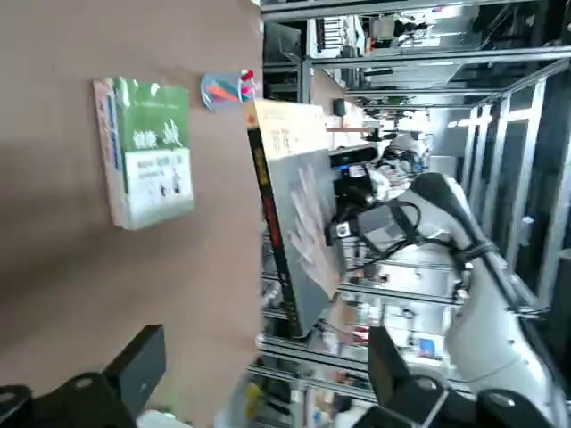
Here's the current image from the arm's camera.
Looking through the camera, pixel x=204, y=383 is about 0.936 m away.
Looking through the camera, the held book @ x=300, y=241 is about 0.379 m away.
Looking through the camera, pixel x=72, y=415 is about 0.080 m away.
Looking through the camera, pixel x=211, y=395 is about 0.977 m away.
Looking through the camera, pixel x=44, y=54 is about 0.448 m away.
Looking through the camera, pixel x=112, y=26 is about 0.549 m away.
